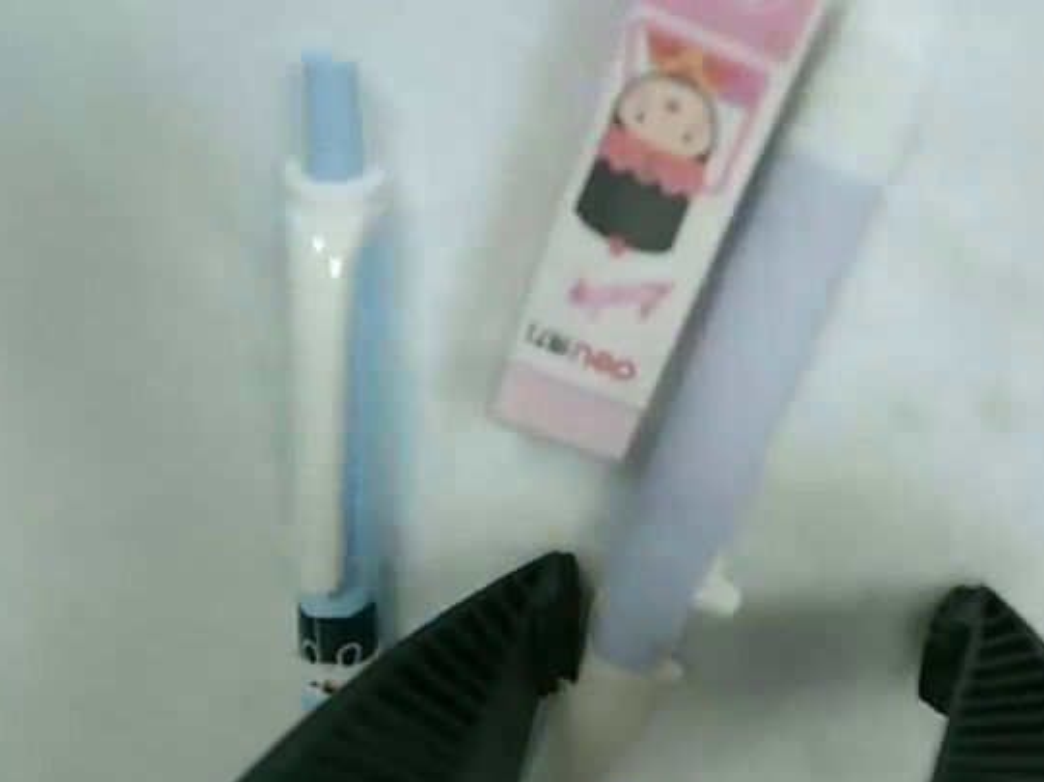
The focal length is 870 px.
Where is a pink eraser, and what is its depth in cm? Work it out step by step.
Pixel: (707, 68)
Endpoints: (575, 172), (722, 236)
Span in the image = sqrt((722 - 575)^2 + (236 - 172)^2) = 160 px
Actual span ≈ 1.7 cm
Depth = focal length * actual span / span in the image = 870 * 1.7 / 160 = 9.2 cm
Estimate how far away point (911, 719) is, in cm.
13.4
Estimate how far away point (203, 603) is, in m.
0.129
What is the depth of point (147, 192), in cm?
10.4
